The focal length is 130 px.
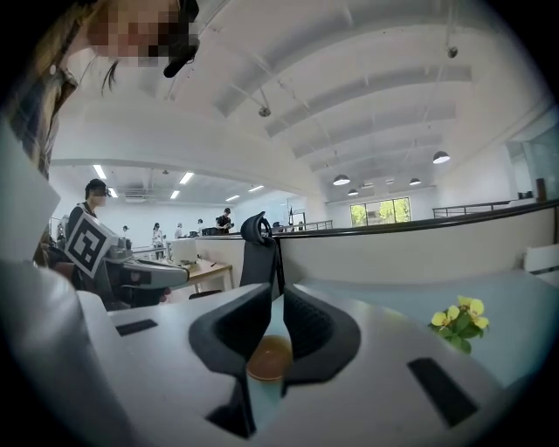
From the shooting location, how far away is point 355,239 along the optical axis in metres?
0.552

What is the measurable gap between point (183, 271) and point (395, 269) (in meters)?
0.710

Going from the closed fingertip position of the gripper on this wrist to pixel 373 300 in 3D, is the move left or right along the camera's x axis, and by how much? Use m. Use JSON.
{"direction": "right", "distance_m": 0.352}

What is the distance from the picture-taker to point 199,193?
188.69 inches

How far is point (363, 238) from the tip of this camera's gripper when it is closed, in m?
0.570

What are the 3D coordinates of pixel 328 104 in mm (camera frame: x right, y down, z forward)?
(1121, -2666, 2337)

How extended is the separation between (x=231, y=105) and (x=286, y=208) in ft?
12.983

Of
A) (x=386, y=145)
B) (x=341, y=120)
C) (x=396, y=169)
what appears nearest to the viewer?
(x=341, y=120)

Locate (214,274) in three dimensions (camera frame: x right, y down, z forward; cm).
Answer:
(-55.6, 46.3, 100.0)

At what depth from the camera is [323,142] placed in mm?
3723

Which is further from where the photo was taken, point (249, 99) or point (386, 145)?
point (386, 145)

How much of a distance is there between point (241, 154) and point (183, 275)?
332.4cm

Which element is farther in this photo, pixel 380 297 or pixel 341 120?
pixel 341 120

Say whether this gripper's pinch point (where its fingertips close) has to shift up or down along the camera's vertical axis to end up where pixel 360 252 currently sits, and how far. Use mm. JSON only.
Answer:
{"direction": "down", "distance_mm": 96}

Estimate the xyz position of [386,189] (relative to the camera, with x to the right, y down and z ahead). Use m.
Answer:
(4.473, -1.270, 4.573)

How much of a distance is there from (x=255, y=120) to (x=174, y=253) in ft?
10.839

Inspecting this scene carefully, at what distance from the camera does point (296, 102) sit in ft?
7.866

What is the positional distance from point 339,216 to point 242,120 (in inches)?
195.20

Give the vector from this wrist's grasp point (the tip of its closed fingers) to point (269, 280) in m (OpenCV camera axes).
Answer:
(-0.037, 0.199, 0.409)

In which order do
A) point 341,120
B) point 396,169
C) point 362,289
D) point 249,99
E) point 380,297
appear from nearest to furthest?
point 380,297 < point 362,289 < point 249,99 < point 341,120 < point 396,169

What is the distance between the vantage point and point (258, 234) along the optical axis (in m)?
0.586

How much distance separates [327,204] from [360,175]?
1.907 meters

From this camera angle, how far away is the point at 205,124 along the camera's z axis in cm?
218.1

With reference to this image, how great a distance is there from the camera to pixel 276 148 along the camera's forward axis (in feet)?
12.675

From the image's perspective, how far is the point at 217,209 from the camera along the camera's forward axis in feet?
17.384

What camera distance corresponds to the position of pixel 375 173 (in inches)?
179.92

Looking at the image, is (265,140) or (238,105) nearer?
(238,105)
